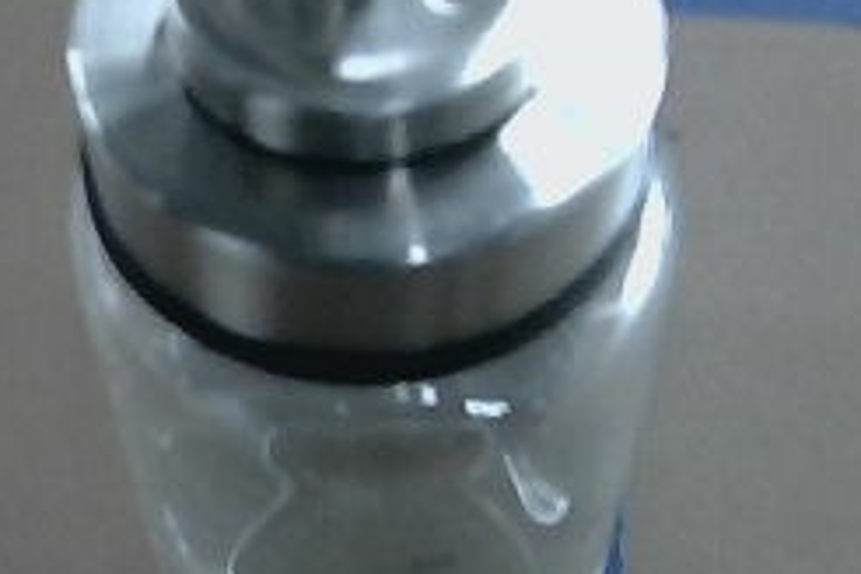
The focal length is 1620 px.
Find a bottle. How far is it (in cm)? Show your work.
Location: (376, 218)
Edges: (81, 181), (658, 170)
Apparent size = √((658 - 81)² + (181 - 170)²) = 577 px
True size ≈ 5.0 cm
Distance from the camera = focal length × true size / apparent size = 1620 × 5.0 / 577 = 14.0 cm
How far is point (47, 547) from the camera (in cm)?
29.5
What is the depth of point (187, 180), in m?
0.13
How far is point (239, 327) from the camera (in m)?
0.14
